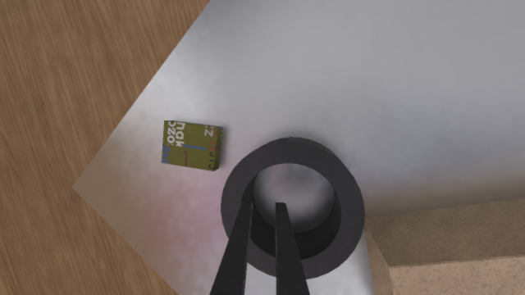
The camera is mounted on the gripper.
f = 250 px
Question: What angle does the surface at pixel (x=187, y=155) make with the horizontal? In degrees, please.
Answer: 0

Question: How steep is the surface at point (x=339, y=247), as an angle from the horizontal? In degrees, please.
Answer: 0

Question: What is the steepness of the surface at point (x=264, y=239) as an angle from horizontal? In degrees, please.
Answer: 90

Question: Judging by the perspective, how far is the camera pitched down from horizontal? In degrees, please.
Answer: 78

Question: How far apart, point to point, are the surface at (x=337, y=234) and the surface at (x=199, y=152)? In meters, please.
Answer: 0.136

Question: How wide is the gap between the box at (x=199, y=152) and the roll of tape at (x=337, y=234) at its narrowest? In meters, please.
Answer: 0.021

